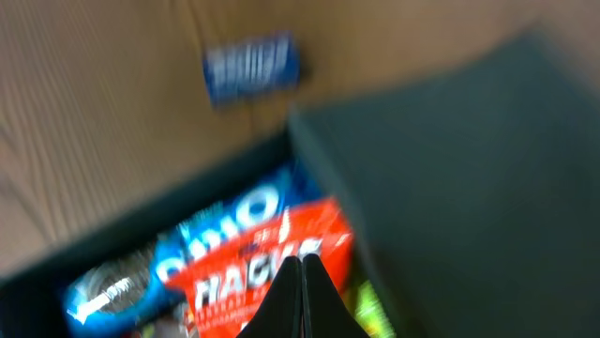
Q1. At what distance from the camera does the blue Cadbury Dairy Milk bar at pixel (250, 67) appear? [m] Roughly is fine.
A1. 0.24 m

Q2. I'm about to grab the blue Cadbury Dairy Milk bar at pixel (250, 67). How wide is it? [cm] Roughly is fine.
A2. 4 cm

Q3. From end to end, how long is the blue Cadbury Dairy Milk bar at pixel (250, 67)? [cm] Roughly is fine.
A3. 8 cm

